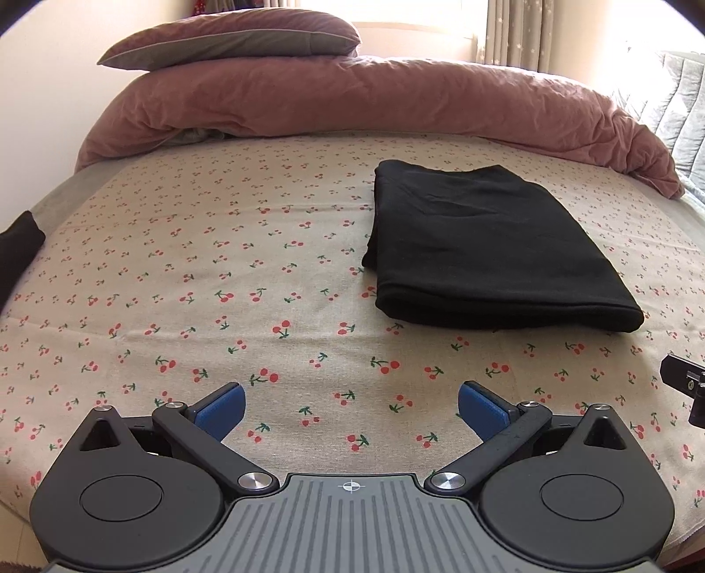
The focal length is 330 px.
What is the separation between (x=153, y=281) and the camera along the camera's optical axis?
25.5 cm

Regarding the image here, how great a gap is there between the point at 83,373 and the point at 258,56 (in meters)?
0.751

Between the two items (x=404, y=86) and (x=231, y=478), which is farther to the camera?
(x=404, y=86)

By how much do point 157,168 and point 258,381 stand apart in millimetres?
522

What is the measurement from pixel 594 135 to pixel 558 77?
0.228m

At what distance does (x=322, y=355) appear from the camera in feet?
0.663

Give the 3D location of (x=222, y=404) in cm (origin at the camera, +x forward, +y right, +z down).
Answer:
(10.8, -4.7, 3.6)

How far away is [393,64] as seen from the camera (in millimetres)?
533

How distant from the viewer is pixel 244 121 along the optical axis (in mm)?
568

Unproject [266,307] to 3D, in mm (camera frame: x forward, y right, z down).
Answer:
(233, -63, 3)

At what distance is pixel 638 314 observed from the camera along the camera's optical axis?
0.190 m

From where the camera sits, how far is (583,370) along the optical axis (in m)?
0.191

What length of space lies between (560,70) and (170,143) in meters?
2.637

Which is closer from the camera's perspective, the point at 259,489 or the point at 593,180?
the point at 259,489

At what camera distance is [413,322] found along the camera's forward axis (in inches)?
8.74

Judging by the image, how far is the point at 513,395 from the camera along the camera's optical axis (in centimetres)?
18.0

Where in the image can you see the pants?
(489, 251)

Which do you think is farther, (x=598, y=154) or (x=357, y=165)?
(x=598, y=154)
